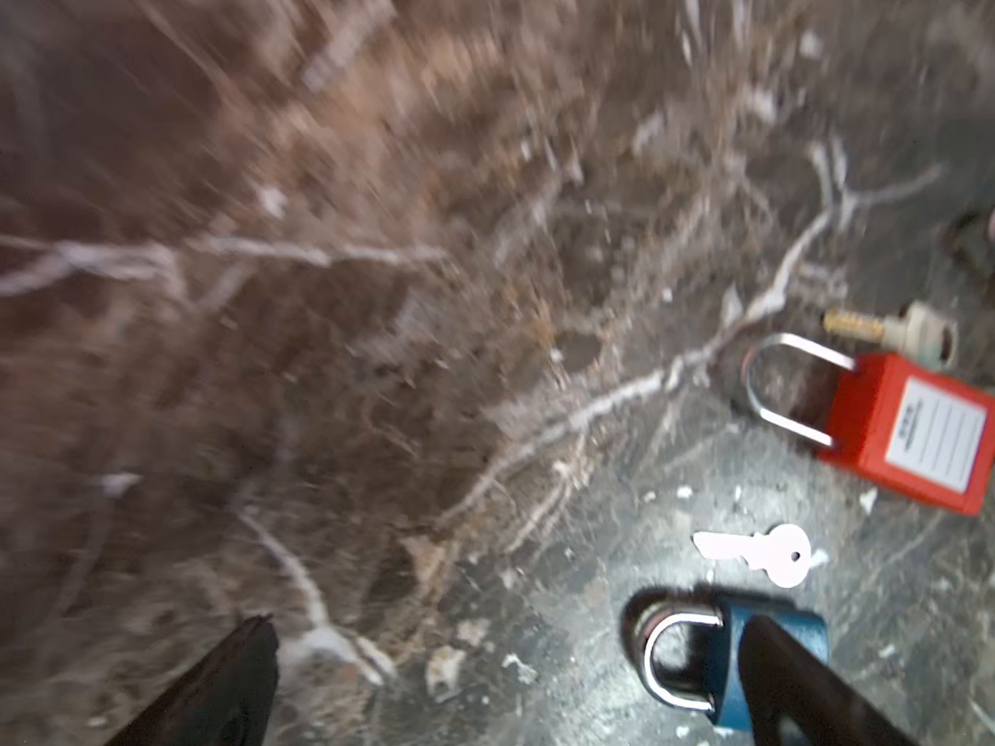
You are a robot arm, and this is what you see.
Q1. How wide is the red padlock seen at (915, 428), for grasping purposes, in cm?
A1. Maybe 4.0 cm.

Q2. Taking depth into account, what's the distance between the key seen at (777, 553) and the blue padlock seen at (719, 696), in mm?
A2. Close to 50 mm.

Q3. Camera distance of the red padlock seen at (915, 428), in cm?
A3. 15.9 cm or so.

